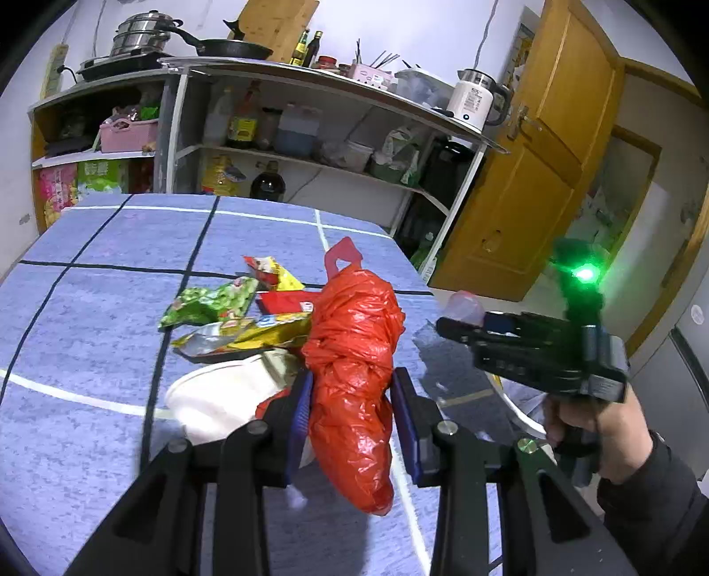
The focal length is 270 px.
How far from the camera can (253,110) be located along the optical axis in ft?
2.606

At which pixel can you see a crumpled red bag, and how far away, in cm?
(354, 381), 10.6 cm

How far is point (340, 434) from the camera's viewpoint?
0.311ft

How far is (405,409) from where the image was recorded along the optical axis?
0.089m

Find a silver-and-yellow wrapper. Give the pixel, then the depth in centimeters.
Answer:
(239, 335), 16.6 centimeters

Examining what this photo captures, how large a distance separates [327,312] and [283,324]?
55 mm

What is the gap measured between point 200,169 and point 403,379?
1259 mm

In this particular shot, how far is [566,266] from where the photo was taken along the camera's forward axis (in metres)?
0.130

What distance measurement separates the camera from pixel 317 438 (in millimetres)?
100

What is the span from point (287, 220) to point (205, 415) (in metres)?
0.323

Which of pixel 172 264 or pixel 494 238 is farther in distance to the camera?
pixel 494 238

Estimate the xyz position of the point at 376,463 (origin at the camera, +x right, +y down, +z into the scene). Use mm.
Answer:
(10, 59, 90)

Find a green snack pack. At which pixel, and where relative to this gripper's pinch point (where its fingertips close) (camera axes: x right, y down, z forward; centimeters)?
(206, 304), offset (-10.7, -3.5, 5.2)

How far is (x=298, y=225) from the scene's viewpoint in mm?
391

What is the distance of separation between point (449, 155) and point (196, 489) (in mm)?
1405

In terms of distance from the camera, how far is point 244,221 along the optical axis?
352 millimetres

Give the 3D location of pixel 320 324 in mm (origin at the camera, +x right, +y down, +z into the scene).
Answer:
(-14, 9, 125)

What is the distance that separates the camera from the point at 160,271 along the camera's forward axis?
0.229 m

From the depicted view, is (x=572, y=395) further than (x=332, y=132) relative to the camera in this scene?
No

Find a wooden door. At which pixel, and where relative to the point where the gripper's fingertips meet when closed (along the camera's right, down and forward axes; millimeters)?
(545, 169), offset (906, -665, 783)

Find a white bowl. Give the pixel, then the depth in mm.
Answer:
(217, 403), 138 mm

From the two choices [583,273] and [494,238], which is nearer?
[583,273]
